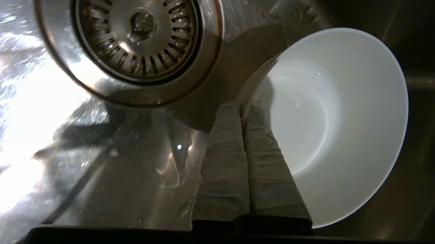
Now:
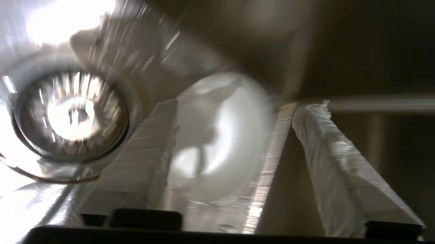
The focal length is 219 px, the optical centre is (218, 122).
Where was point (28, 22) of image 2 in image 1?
out of view
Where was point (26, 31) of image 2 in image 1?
out of view
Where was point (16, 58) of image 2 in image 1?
out of view
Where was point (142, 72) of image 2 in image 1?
out of view
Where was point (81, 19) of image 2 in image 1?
out of view
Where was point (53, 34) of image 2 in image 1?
out of view
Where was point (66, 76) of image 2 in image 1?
out of view
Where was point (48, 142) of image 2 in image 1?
[99, 42]
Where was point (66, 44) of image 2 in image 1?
out of view
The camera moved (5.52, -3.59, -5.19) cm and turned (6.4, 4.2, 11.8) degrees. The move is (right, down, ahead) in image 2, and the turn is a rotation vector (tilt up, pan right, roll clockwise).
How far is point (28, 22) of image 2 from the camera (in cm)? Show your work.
Same point in image 1: out of view, so can't triangulate
Estimated depth ≈ 17.7 cm
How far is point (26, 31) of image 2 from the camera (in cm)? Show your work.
Same point in image 1: out of view, so can't triangulate
Estimated depth ≈ 17.7 cm
